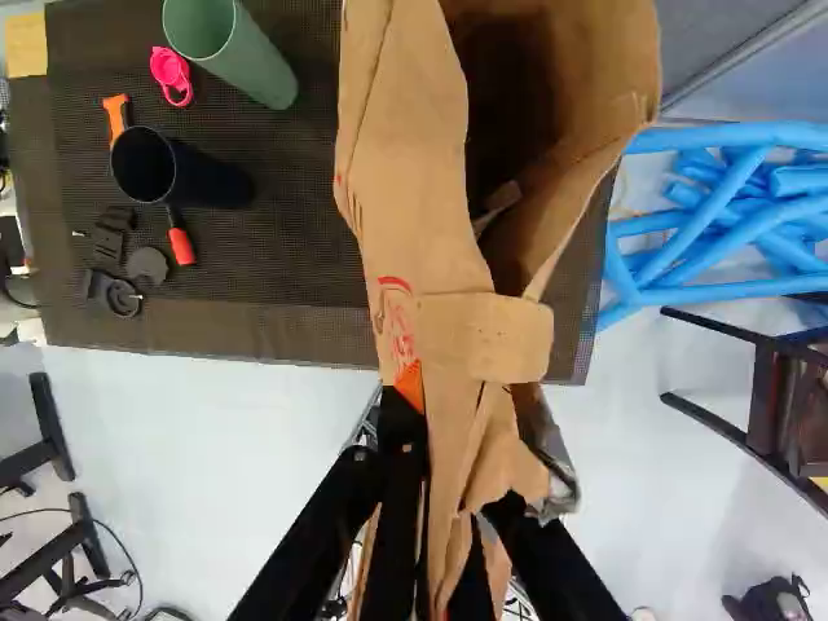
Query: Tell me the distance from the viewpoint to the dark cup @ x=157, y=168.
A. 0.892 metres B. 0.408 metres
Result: B
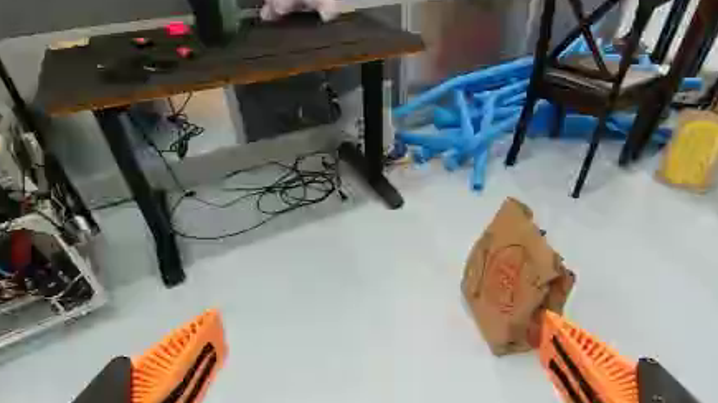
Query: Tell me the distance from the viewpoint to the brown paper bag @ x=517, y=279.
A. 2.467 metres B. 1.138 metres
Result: B
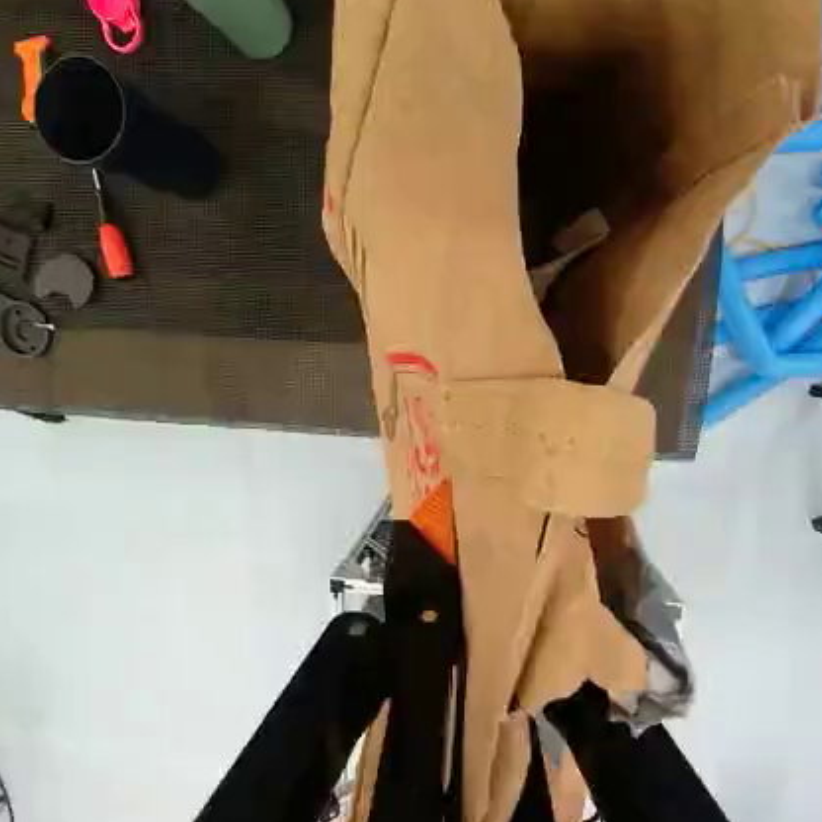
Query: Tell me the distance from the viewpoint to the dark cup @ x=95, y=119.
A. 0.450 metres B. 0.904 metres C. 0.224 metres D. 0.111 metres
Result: A
